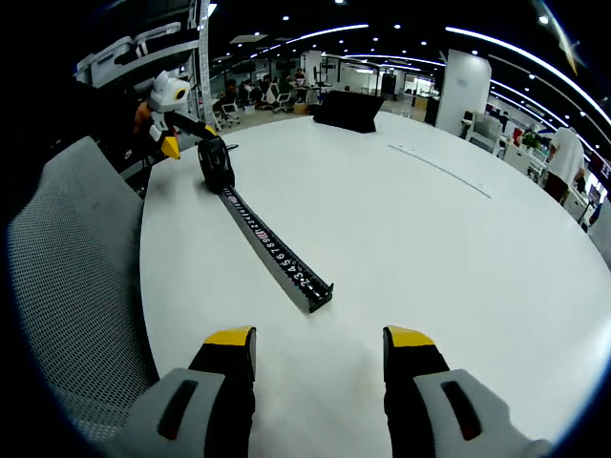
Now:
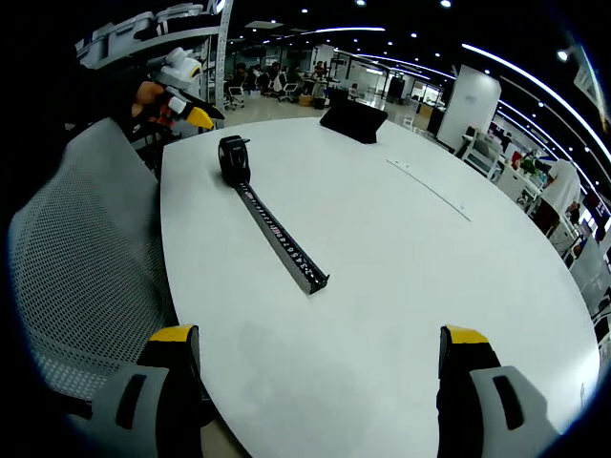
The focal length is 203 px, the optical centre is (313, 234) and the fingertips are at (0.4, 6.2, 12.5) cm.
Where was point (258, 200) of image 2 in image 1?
[242, 204]
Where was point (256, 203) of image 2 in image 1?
[240, 207]
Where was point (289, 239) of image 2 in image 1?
[279, 243]
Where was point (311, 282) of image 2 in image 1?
[310, 297]
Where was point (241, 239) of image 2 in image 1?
[222, 251]
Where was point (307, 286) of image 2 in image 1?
[305, 303]
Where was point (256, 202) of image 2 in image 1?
[240, 206]
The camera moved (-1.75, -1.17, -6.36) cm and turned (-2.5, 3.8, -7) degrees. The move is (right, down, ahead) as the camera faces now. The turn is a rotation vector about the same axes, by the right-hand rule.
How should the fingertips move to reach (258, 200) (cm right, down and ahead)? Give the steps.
Same point in image 1: (242, 204)
Lens distortion: small
With the camera's turn undone = (242, 204) rotated by (2.5, -3.8, 7) degrees = (231, 184)
Parallax in x = 231 − 258 = -27 px
Pixels from centre = 231 − 313 = -82 px
Depth = (focal length × move right − pixels from centre × move ahead) / parallax = (203 × (-1.75) − (-82) × (-6.36)) / (-27) = (-355.25 − 521.52) / (-27) = -876.77 / (-27) = 32.5 cm
Right of the camera ≈ -9.2 cm
Down from the camera ≈ -5.6 cm
Offset = (right, down, depth) − fingertips = (-9.2, -5.6, 32.5) − (0.4, 6.2, 12.5) = (-9.6, -11.8, 20.0) cm
Between the fingers? no
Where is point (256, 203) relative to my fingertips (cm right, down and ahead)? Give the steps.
Same point in image 1: (240, 207)
Lens distortion: small
With the camera's turn undone = (240, 207) rotated by (2.5, -3.8, 7) degrees = (228, 187)
Parallax in x = 228 − 256 = -28 px
Pixels from centre = 228 − 313 = -85 px
Depth = (focal length × move right − pixels from centre × move ahead) / parallax = (203 × (-1.75) − (-85) × (-6.36)) / (-28) = (-355.25 − 540.6) / (-28) = -895.85 / (-28) = 32.0 cm
Right of the camera ≈ -9.4 cm
Down from the camera ≈ -5.0 cm
Offset = (right, down, depth) − fingertips = (-9.4, -5.0, 32.0) − (0.4, 6.2, 12.5) = (-9.8, -11.2, 19.5) cm
Between the fingers? no
